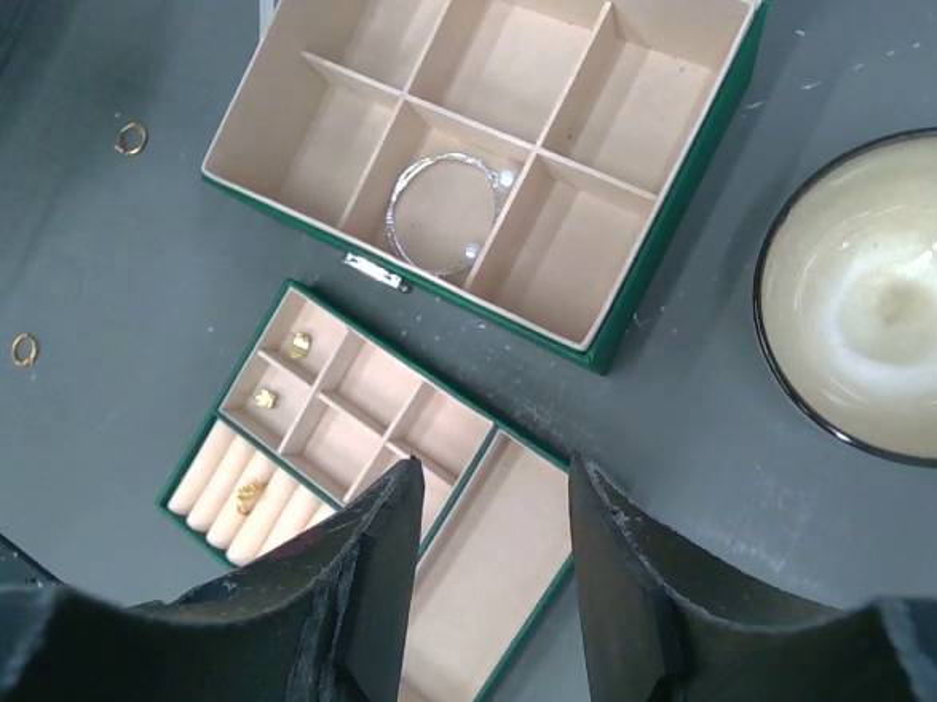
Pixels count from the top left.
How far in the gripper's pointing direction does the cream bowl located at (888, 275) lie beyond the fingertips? Roughly 0.14 metres
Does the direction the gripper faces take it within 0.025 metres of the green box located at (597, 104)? No
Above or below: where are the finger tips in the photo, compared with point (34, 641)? Above
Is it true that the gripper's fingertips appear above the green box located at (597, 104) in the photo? No
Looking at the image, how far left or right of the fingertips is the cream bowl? Right by 0.18 metres
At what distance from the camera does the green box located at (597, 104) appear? Roughly 0.33 metres
